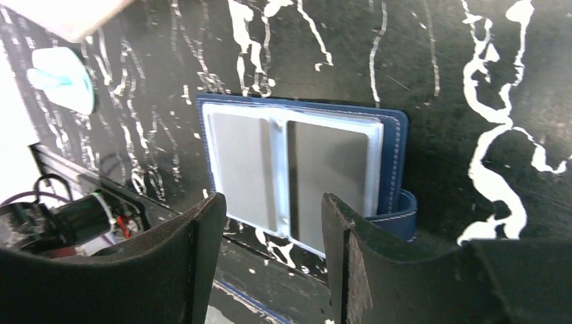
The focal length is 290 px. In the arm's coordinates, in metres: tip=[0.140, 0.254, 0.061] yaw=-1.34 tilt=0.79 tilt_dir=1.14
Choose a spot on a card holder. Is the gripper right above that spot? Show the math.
Card holder: pixel (293, 150)
Spot straight below the gripper: (311, 174)
Offset right in the image ≈ -0.014 m
Offset up in the image ≈ 0.012 m
Image right, in the arm's axes = (cos(yaw), sin(yaw)) = (cos(-1.34), sin(-1.34)) = (0.229, -0.973)
Image up, in the arm's axes = (-sin(yaw), cos(yaw)) = (0.973, 0.229)
Move = offset right × image right + offset up × image up = -0.014 × (0.229, -0.973) + 0.012 × (0.973, 0.229) = (0.008, 0.016) m
Goal = tip + move = (0.140, 0.254) + (0.008, 0.016) = (0.148, 0.270) m
Distance to move = √(0.008² + 0.016²) = 0.018 m
Lined up (within 0.02 m)? 0.018 < 0.02, so yes
